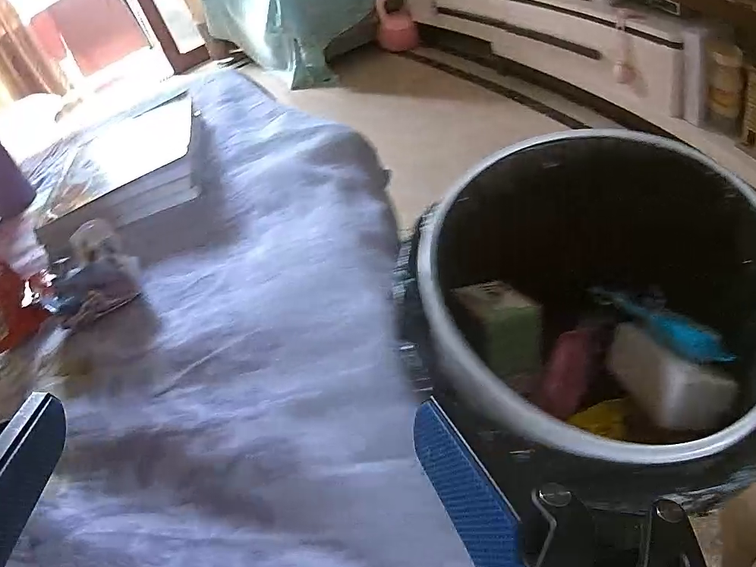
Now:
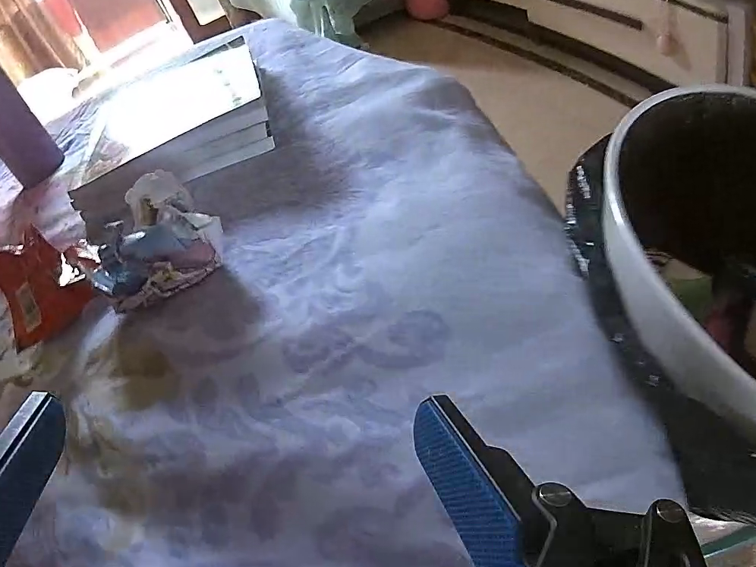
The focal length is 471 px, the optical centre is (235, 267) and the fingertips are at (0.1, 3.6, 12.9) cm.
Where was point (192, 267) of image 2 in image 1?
[117, 295]
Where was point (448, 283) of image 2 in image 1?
[287, 310]
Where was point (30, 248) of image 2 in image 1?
[1, 277]
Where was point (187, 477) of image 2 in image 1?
[96, 443]
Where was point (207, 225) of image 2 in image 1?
[129, 263]
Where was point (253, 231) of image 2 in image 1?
[166, 267]
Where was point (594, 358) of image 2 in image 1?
[384, 371]
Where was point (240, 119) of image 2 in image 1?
[171, 172]
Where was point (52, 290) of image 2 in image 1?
[17, 310]
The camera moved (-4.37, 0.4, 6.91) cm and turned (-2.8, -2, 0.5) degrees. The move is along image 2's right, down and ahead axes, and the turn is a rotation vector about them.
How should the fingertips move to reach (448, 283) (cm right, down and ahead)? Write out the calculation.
Same point in image 1: (287, 310)
Lens distortion: too large to triangulate
Depth by eye ≈ 16.1 cm
Right of the camera ≈ 7.9 cm
Down from the camera ≈ 0.6 cm
From the fingertips = (right, down, depth) − fingertips = (7.9, 0.6, 16.1) − (0.1, 3.6, 12.9) = (7.8, -3.0, 3.2) cm
If I closed now, would that point be between the fingertips? no
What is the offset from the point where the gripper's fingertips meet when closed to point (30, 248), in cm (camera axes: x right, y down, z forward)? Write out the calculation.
Same point in image 1: (1, 277)
Lens distortion: too large to triangulate
Depth by eye ≈ 26.3 cm
Right of the camera ≈ -12.3 cm
Down from the camera ≈ -1.1 cm
From the fingertips = (right, down, depth) − fingertips = (-12.3, -1.1, 26.3) − (0.1, 3.6, 12.9) = (-12.4, -4.7, 13.4) cm
If I closed now, would that point be between the fingertips? no
